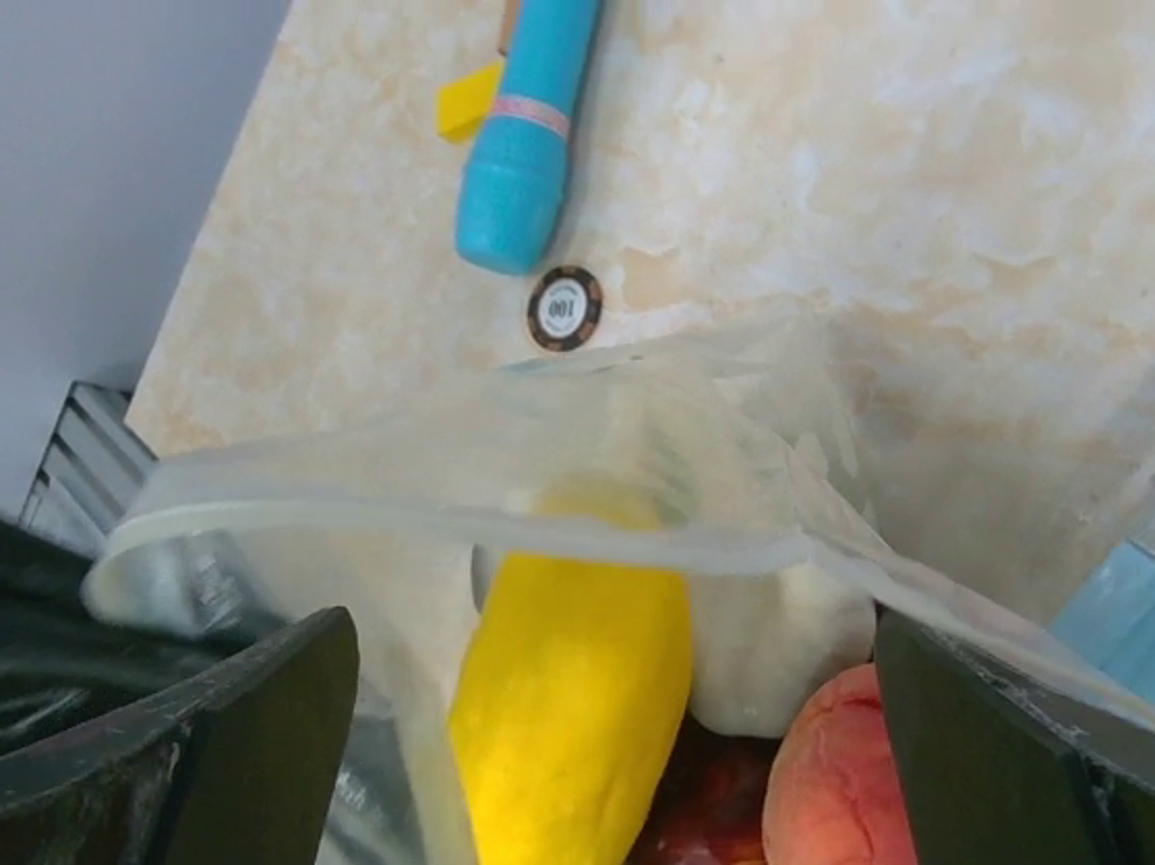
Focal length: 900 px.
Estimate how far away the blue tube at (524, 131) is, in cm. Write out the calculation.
True size ≈ 3.8 cm
Opposite edges: (483, 124), (568, 140)
Apparent size = √((568 − 483)² + (140 − 124)²) = 86 px
Distance from the camera = focal length × true size / apparent size = 900 × 3.8 / 86 = 39.8 cm
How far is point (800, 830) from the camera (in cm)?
19.0
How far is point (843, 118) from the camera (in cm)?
34.9
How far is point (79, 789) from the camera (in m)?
0.075
